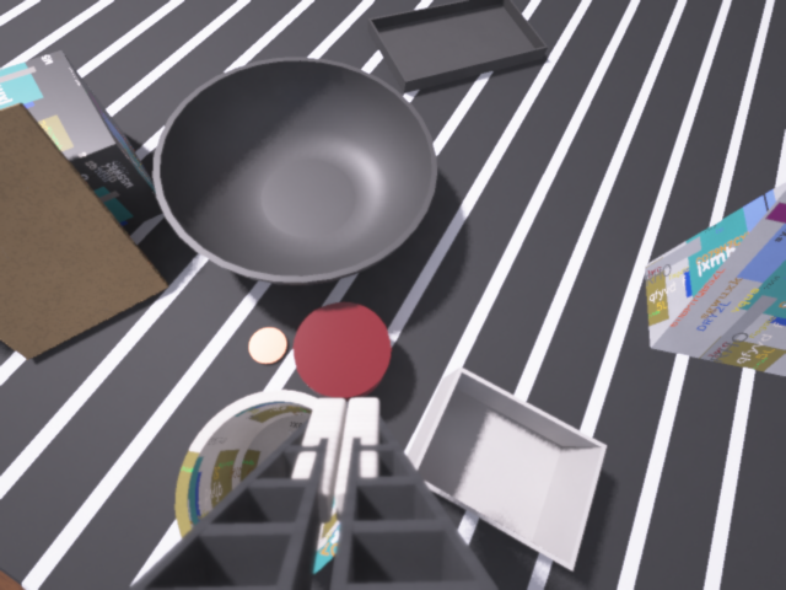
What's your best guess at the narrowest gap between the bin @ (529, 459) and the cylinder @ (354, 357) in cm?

2.9

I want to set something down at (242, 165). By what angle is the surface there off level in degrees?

30

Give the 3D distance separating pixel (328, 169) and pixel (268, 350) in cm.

12.0

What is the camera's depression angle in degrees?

68

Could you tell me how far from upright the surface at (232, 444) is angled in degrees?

2

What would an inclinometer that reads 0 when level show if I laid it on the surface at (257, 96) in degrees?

60

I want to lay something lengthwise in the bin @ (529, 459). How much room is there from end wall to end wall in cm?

6.8

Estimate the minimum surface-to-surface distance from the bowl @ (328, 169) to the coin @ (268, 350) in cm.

2.8

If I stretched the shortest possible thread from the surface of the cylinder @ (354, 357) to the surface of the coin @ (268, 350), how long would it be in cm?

0.8

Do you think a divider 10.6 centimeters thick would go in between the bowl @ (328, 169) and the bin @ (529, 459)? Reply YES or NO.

NO

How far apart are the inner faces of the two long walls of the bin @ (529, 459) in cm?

4.7

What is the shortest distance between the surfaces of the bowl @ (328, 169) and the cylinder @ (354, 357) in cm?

1.1

